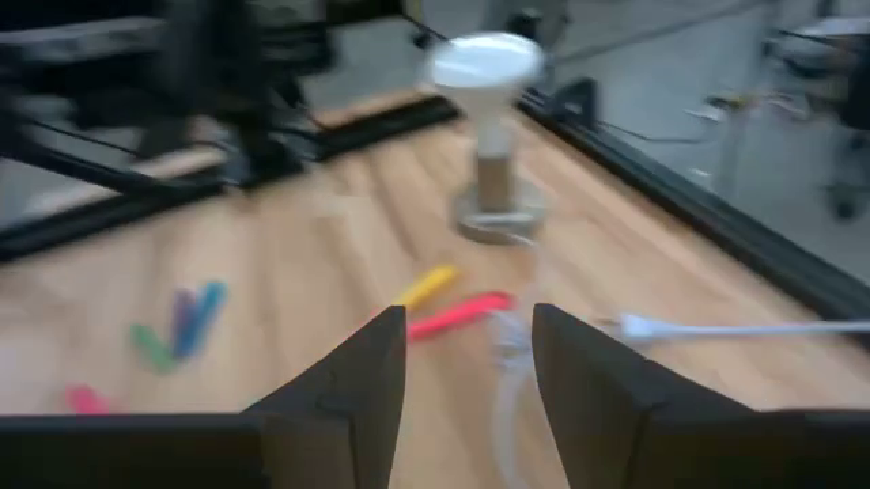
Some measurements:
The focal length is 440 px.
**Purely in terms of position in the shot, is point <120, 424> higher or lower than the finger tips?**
Point <120, 424> is lower in the shot.

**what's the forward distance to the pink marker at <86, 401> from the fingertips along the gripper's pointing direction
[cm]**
The forward offset of the pink marker at <86, 401> from the gripper's fingertips along the gripper's pointing direction is 19.6 cm.

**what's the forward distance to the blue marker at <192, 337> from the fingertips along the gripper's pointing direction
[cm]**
The forward offset of the blue marker at <192, 337> from the gripper's fingertips along the gripper's pointing direction is 25.3 cm.

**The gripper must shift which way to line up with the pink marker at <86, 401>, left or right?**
Horizontally, the pink marker at <86, 401> is offset from the gripper to the left.

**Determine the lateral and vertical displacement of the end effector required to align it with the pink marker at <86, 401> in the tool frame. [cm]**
The alignment correction needed for the pink marker at <86, 401> in the end effector's frame is 29.5 cm left and 19.0 cm down.

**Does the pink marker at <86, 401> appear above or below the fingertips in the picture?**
The pink marker at <86, 401> appears below the fingertips in the picture.

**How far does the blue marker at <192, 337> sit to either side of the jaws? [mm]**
Lining my fingers up with the blue marker at <192, 337> takes a sideways move of 232 mm left.

